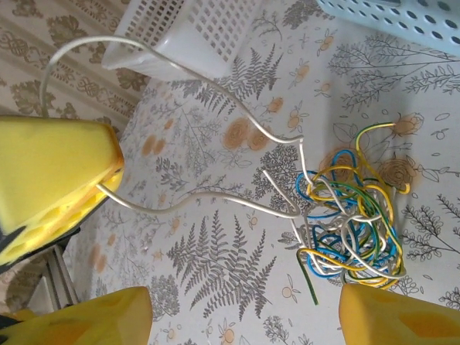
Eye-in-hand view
[request] Which way should the camera pan to push the pale blue basket at (450, 26) out of the frame as quickly as possible: left or right? Return JSON.
[reply] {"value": "left"}
[request] Pushed sideways the short way to the frame's border, which border does the pale blue basket at (450, 26) hit, right or left? Return JSON.
[reply] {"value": "right"}
